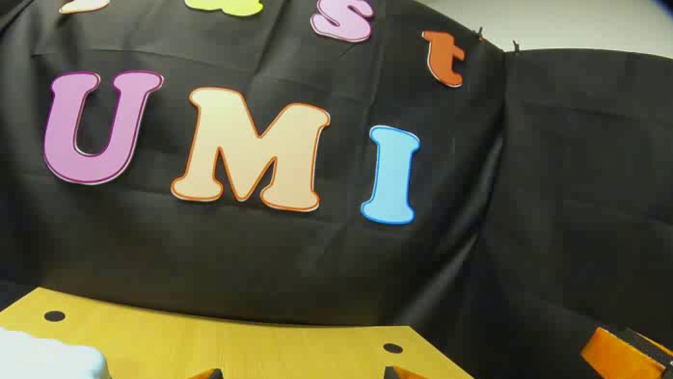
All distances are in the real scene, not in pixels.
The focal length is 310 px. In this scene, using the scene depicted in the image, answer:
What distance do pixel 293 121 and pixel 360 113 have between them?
197 millimetres

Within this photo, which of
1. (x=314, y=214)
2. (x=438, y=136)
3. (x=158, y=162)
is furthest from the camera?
(x=438, y=136)

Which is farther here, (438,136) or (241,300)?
(438,136)

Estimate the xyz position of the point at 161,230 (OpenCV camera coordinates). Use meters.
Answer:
(-0.401, 0.092, 0.622)

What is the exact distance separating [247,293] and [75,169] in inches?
21.87

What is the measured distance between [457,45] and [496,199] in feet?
2.233

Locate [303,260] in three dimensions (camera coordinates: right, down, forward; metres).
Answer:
(-0.083, 0.203, 0.751)

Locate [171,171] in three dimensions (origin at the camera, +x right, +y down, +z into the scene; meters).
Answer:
(-0.370, -0.061, 0.629)

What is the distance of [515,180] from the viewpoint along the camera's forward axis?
883mm

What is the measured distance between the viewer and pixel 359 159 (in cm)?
82.8

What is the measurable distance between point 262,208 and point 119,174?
0.359m

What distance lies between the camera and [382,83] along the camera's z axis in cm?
87.9

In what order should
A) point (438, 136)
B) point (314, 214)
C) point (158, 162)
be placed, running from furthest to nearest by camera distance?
1. point (438, 136)
2. point (314, 214)
3. point (158, 162)

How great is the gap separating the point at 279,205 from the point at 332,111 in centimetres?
31.7

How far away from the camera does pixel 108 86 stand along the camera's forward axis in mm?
561

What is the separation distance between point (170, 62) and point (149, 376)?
2.528ft

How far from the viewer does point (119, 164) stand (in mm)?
567

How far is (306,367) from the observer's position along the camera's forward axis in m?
0.518

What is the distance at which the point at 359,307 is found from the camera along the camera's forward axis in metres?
0.806

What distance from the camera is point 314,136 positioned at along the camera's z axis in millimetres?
762

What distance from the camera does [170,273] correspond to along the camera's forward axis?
0.629m

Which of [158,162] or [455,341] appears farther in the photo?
[455,341]
